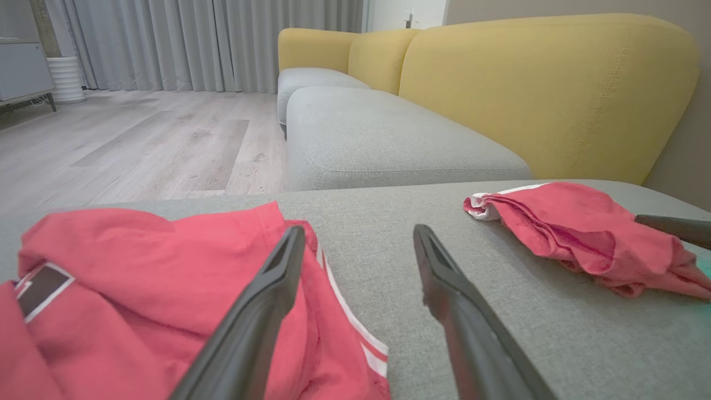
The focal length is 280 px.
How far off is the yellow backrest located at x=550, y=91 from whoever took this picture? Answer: 67.2cm
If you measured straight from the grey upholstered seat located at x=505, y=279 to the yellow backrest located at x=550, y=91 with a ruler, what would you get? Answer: 66.2cm
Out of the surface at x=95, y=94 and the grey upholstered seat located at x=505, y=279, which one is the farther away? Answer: the surface at x=95, y=94
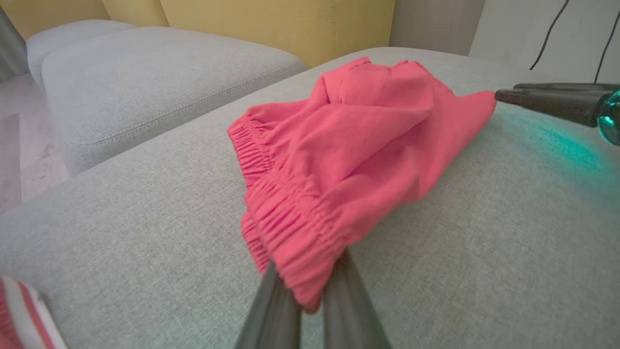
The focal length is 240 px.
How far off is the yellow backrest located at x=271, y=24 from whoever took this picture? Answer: 68.7cm
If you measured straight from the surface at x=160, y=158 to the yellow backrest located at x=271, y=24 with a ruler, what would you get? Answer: 63.1cm
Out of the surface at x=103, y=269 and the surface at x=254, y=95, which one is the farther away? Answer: the surface at x=254, y=95
